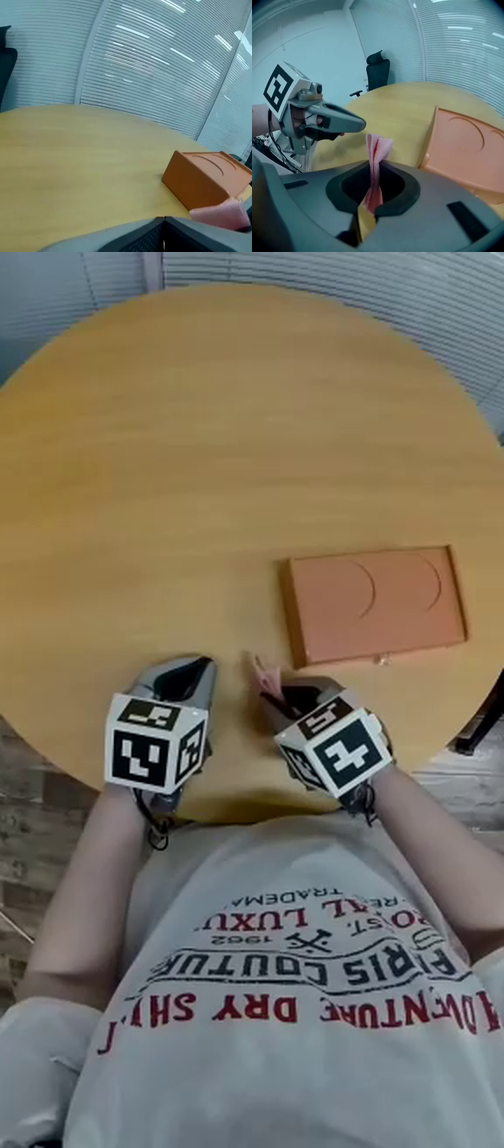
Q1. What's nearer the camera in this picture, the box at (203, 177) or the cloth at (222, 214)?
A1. The cloth, it seems.

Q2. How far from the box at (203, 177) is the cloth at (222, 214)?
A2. Around 92 millimeters.

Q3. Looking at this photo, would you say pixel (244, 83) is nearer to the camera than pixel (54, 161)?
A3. no

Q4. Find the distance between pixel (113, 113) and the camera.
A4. It's about 757 millimeters away.

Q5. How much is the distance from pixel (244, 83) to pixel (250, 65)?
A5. They're about 220 millimeters apart.

